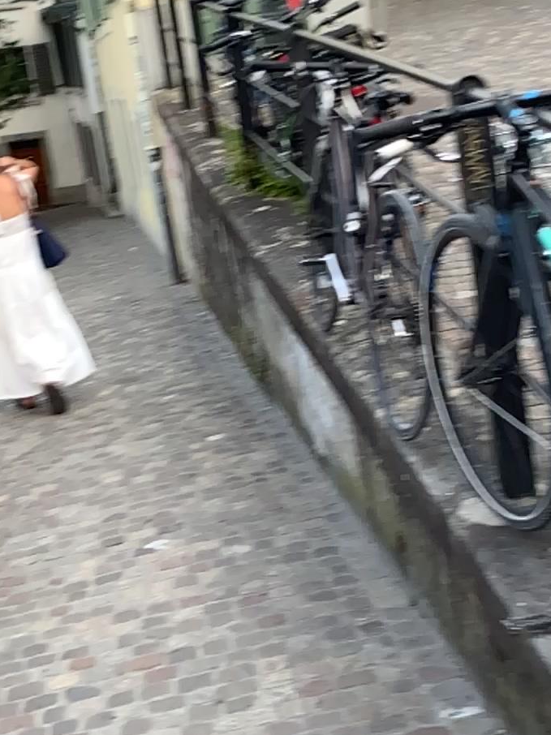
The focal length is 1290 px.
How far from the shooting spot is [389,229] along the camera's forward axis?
340 cm

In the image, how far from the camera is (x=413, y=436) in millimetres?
3475

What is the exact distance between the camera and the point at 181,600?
166 inches

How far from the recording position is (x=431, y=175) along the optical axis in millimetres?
2895

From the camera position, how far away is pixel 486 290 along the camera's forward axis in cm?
266

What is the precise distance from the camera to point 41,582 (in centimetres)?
463

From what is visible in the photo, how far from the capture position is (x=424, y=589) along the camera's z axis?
3.92m
